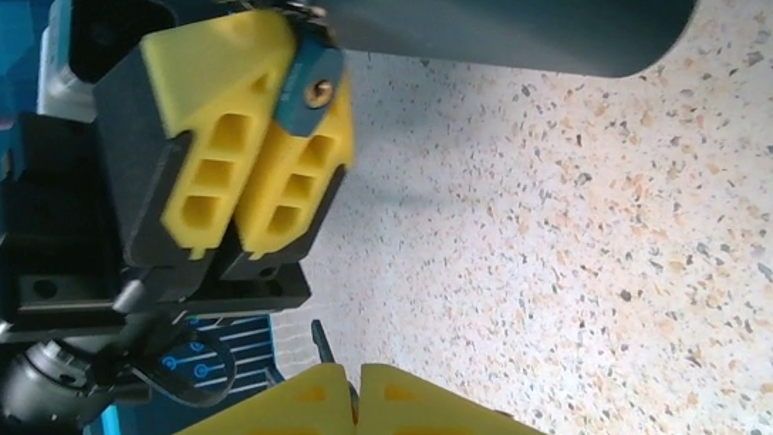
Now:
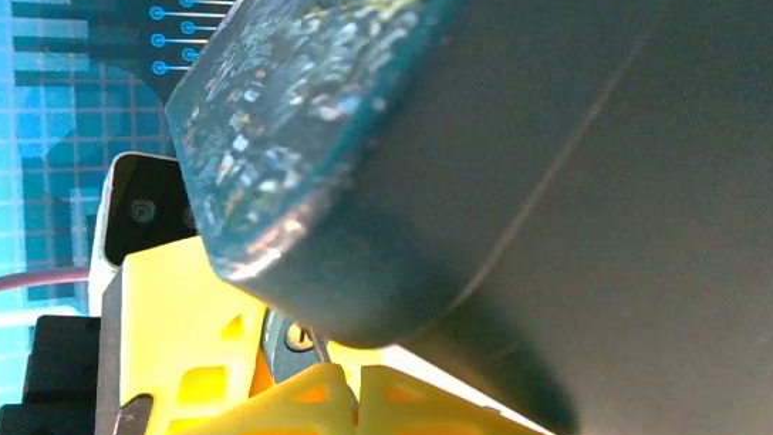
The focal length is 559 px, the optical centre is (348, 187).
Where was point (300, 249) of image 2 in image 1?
moved
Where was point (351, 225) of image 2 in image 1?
moved
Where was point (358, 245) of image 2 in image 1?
moved
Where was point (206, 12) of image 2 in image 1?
out of view
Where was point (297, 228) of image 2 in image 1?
moved
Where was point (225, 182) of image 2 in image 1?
moved
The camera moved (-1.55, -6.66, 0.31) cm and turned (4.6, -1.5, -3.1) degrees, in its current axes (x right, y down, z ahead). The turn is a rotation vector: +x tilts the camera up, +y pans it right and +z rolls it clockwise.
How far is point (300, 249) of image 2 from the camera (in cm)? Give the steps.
In image 1: it moved, so can't triangulate
Depth by eye: about 5.3 cm
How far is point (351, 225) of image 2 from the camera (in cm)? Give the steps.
In image 1: it moved, so can't triangulate
Depth by eye: about 5.2 cm
